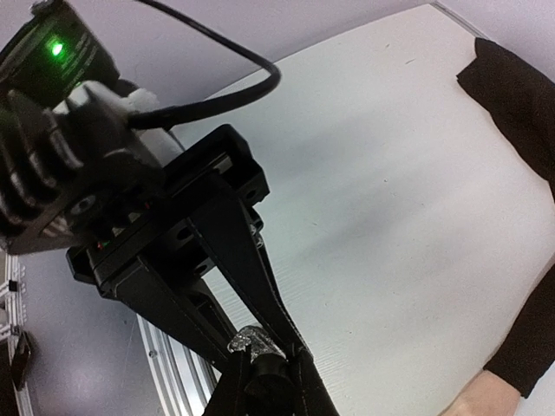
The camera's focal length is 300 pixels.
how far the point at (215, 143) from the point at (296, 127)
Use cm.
37.3
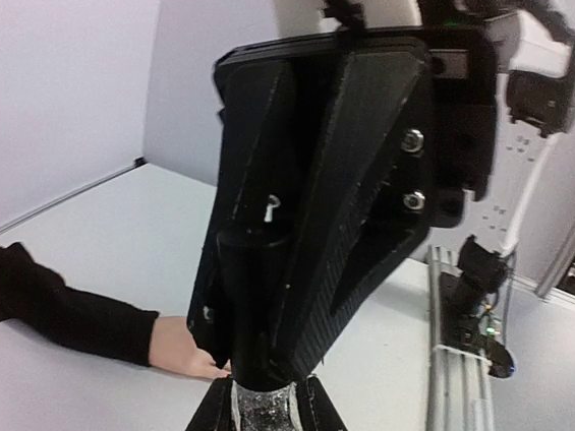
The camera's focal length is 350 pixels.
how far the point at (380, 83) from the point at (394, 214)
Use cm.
4.1
